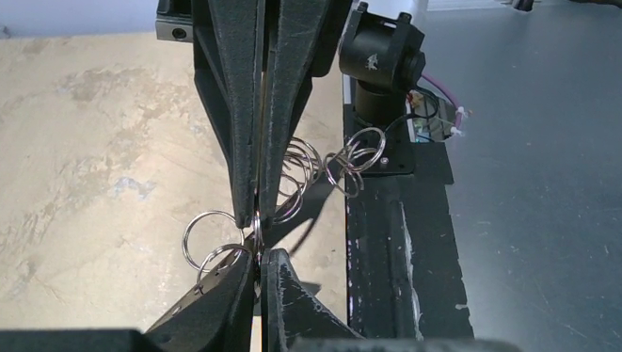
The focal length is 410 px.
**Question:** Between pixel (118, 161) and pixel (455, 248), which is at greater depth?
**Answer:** Pixel (118, 161), I'd say.

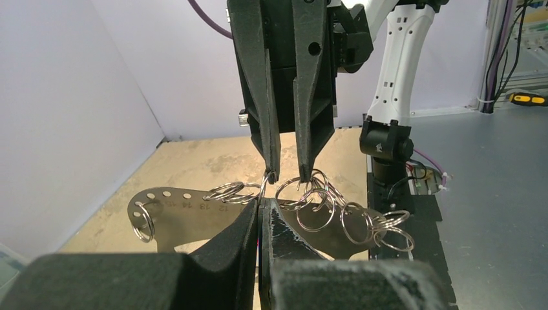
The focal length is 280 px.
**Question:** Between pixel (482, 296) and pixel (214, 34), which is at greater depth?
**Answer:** Pixel (214, 34), I'd say.

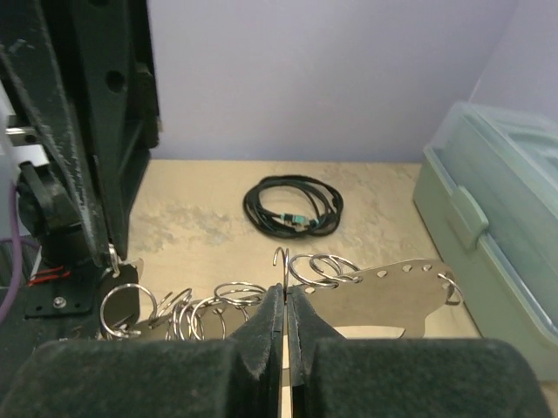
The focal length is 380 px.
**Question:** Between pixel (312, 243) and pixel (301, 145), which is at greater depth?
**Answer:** Pixel (301, 145), I'd say.

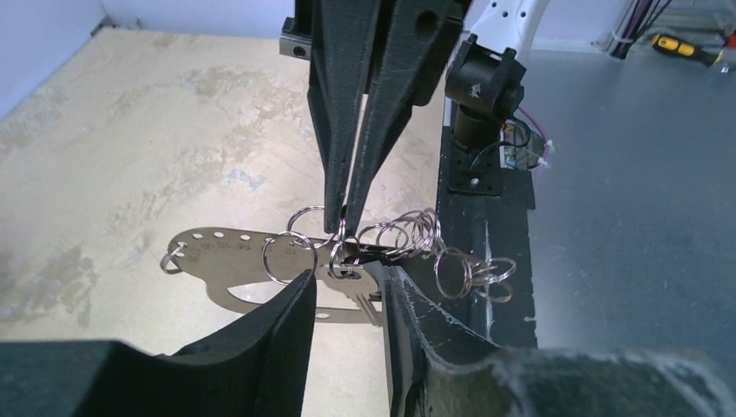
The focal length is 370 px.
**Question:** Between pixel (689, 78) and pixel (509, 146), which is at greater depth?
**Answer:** Pixel (689, 78), I'd say.

